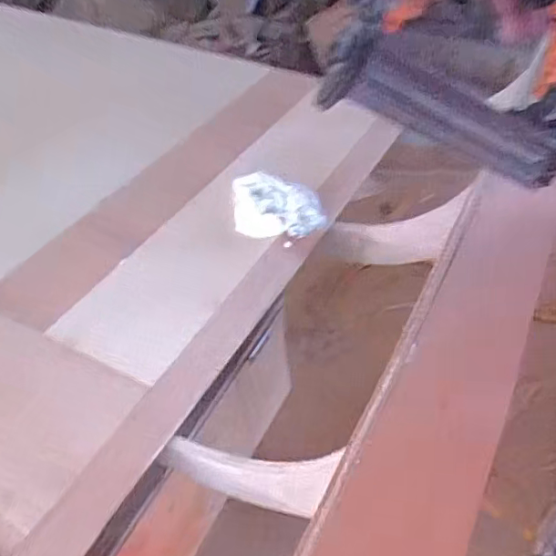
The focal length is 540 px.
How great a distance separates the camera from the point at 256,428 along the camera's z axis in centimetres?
86.3

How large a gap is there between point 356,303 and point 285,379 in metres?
0.929

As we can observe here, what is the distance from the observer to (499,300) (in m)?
0.364

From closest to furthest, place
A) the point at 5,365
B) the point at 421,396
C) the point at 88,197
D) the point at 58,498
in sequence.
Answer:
the point at 421,396
the point at 58,498
the point at 5,365
the point at 88,197

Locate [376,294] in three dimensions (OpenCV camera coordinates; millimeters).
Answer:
(328, 56, 1774)

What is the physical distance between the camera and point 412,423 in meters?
0.295

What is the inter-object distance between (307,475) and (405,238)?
0.399 meters

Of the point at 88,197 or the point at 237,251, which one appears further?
the point at 88,197

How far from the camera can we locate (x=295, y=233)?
2.406ft

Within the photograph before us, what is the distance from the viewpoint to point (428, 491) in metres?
0.278

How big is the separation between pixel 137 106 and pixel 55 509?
1.178 metres

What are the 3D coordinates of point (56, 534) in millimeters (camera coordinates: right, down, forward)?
(-198, 230, 486)

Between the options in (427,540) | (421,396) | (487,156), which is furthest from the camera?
(487,156)

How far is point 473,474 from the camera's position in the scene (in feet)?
0.903

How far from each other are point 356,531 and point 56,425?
391 mm

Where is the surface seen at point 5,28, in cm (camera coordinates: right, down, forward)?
(-68.8, -63.1, 136.8)

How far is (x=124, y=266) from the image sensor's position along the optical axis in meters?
0.738

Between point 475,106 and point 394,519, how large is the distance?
267mm

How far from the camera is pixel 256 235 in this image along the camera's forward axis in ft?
2.524

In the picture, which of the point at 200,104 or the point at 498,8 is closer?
the point at 498,8

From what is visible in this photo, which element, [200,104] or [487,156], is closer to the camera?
[487,156]

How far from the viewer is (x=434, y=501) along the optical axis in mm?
276

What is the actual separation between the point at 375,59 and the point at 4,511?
49.9cm
